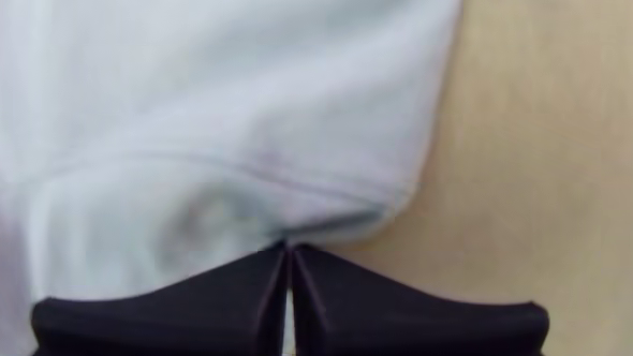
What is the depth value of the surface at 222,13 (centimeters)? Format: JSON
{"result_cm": 10}
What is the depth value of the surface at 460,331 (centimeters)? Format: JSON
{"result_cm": 4}
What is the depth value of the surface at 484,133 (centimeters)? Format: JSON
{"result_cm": 10}
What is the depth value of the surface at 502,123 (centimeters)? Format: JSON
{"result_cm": 10}
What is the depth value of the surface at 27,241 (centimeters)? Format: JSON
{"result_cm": 13}
